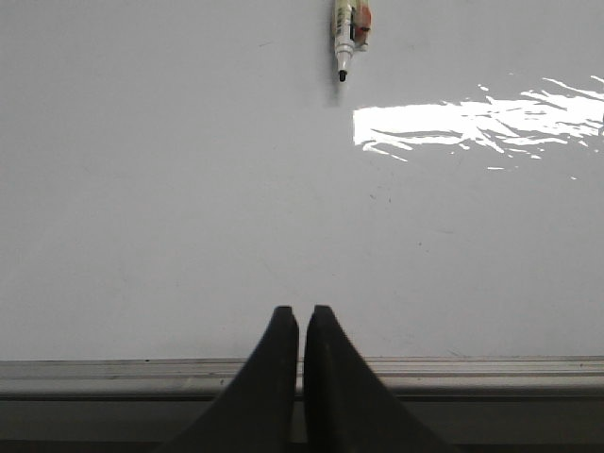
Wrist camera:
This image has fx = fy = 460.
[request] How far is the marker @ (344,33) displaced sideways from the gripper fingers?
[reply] Looks like 3.4 cm to the right.
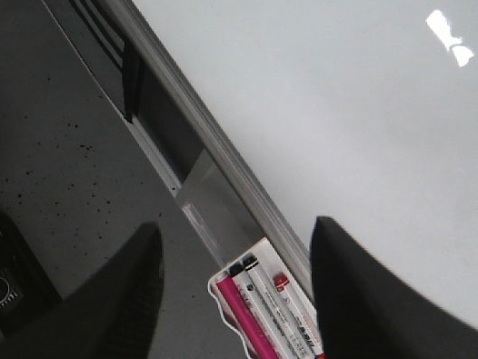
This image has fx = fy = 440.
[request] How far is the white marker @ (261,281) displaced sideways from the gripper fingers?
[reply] Looks like 2.3 cm to the right.
